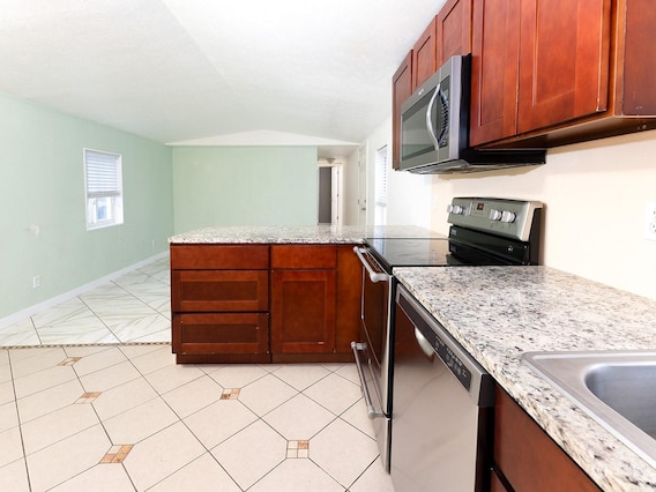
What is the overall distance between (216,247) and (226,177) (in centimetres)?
487

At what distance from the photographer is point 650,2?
797 millimetres

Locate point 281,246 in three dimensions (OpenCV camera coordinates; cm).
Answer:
(-29, 0, 242)

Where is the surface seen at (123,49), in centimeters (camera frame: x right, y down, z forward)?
(-151, -145, 282)

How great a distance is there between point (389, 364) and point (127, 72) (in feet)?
10.6

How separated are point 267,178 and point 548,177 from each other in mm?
5850

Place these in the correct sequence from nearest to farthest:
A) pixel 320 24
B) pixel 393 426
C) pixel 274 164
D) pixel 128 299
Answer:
pixel 393 426 < pixel 320 24 < pixel 128 299 < pixel 274 164

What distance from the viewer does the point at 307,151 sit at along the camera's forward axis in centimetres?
697

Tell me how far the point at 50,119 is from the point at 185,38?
1957 millimetres

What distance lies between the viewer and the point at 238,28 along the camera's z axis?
8.62 feet

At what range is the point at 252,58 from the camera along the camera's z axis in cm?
317

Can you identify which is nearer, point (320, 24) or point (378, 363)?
point (378, 363)

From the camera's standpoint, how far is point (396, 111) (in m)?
2.68

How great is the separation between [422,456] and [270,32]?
259cm

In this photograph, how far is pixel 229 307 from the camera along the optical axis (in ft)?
8.07

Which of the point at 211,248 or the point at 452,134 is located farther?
the point at 211,248

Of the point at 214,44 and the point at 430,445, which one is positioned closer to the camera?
the point at 430,445

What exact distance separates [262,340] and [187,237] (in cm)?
81

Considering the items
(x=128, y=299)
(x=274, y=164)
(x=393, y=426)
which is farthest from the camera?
(x=274, y=164)

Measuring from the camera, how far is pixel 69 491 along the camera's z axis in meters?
1.46

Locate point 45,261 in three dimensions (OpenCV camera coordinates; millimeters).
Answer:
(-2816, 156, 3774)

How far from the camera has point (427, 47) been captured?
2.02 m

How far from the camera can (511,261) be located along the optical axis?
162cm
